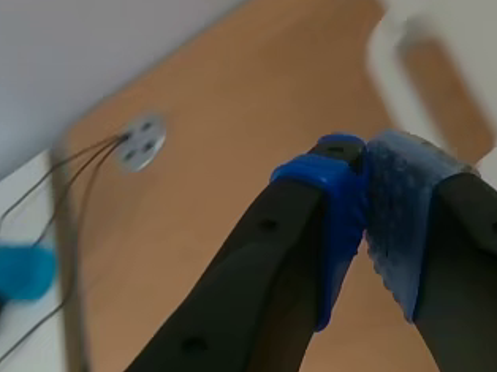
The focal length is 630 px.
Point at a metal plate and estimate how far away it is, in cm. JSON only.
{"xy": [138, 152], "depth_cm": 76.0}
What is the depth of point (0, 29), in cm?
69.3
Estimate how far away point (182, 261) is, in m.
0.66
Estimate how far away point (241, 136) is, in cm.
69.1
